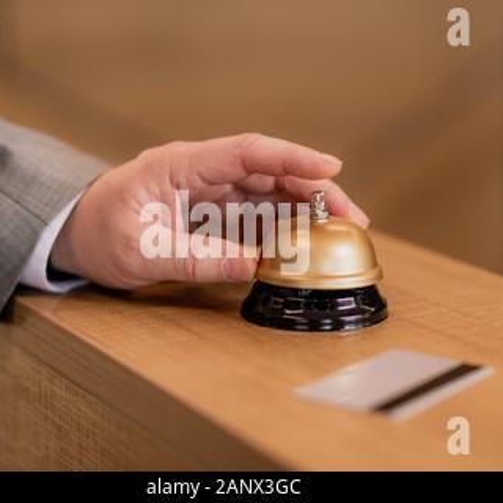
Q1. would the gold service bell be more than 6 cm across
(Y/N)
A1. Y

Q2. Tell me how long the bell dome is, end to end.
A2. 6.7 cm

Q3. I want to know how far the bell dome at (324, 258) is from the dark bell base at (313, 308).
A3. 3.0 cm

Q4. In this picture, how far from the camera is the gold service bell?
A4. 93.6 cm

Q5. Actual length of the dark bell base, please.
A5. 8.3 cm

